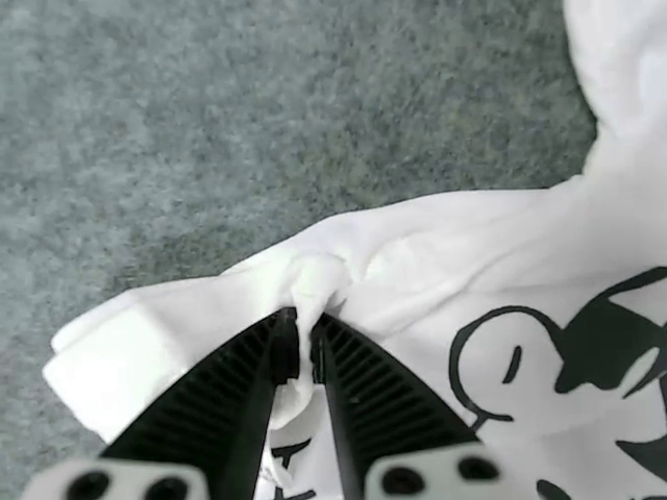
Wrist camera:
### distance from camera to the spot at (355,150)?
11.6 cm

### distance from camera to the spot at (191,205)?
12.0 cm

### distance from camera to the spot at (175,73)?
11.1 cm

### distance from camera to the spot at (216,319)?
12.6 cm

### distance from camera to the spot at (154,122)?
11.4 cm

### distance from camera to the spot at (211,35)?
10.8 cm

